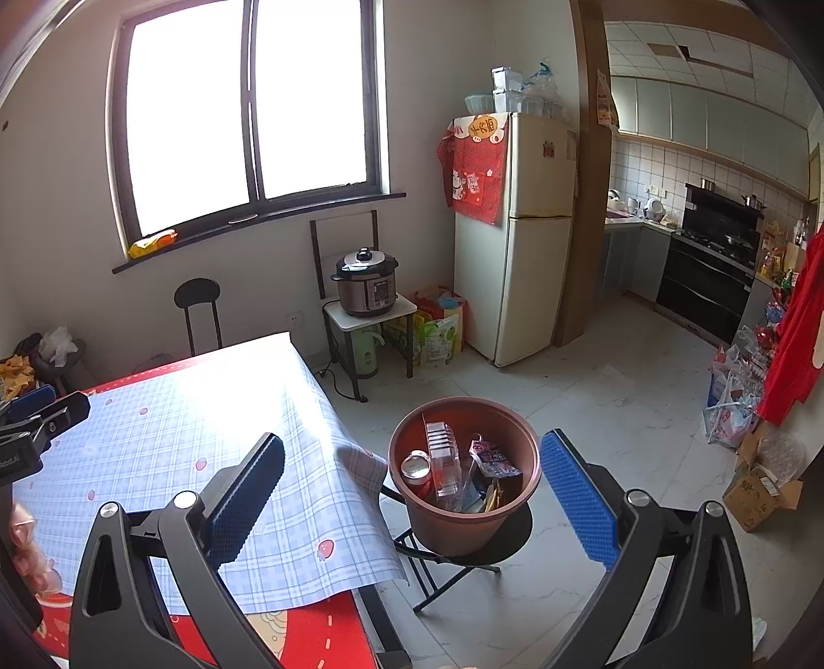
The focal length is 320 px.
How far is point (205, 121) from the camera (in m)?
1.020
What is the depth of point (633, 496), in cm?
6.6
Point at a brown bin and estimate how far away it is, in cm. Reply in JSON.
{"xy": [453, 535], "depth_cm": 46.7}
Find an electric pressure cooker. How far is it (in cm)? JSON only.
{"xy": [364, 275], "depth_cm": 133.7}
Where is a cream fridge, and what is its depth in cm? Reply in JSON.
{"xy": [510, 265], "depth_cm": 145.0}
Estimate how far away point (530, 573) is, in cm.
82.4
